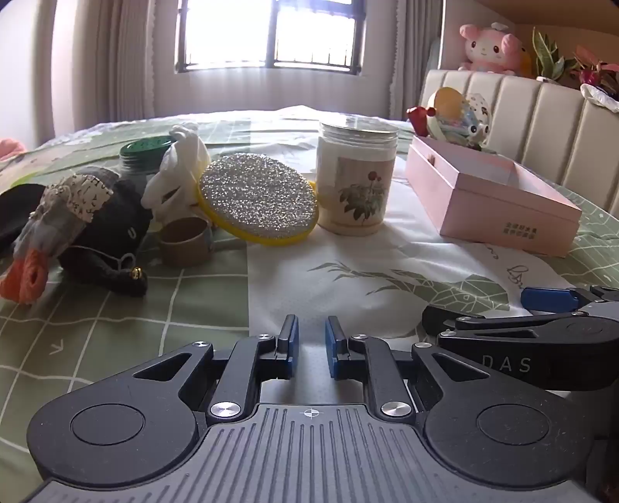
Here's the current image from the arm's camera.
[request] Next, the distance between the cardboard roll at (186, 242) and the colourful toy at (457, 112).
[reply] 35.5in
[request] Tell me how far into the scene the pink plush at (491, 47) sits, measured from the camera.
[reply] 37.1in
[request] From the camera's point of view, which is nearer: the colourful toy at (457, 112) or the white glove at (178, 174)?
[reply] the white glove
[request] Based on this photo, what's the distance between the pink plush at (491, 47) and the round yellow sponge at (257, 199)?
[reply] 60.8in
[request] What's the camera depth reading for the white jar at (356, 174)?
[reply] 9.4in
